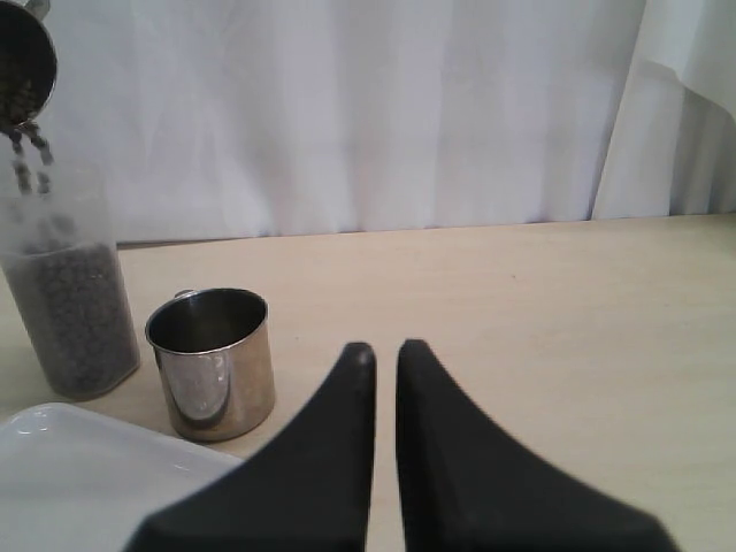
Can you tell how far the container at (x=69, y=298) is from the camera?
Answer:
0.409 m.
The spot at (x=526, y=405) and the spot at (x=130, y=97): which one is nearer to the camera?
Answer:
The spot at (x=526, y=405).
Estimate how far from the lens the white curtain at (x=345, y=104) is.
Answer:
0.652 m.
